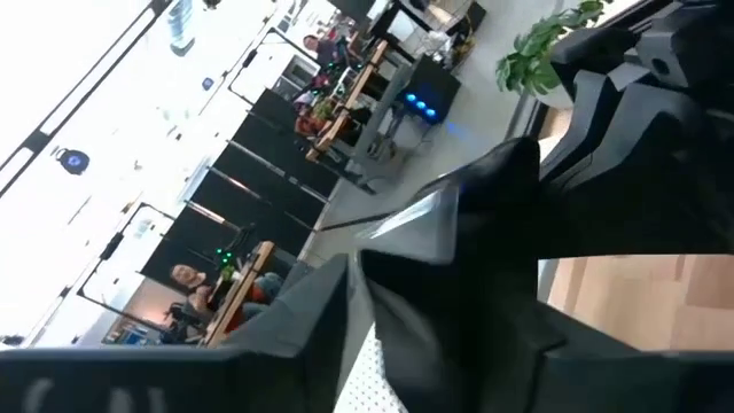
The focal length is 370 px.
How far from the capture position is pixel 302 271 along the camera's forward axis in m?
3.12

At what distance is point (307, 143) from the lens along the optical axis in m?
3.87

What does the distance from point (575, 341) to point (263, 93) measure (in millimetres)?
4297

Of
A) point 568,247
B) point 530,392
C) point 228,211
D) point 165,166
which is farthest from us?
point 228,211

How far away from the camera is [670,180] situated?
113mm

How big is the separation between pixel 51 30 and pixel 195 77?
1.55m

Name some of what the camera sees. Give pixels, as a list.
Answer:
- plate [427, 233]

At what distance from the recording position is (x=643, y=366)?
0.04 m

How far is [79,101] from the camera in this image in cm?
240.8

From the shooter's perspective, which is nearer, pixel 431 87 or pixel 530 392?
pixel 530 392

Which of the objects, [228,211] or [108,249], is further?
[228,211]

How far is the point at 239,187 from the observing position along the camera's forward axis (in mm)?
4184

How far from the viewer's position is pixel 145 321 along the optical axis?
3.25m

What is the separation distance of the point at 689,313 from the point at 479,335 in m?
0.32

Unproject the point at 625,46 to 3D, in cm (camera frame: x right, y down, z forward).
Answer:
(11.1, -7.0, 15.8)

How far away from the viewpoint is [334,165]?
12.897 ft

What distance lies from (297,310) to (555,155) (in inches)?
4.66

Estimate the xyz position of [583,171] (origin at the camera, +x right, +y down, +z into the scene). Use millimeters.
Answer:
(70, -13, 122)
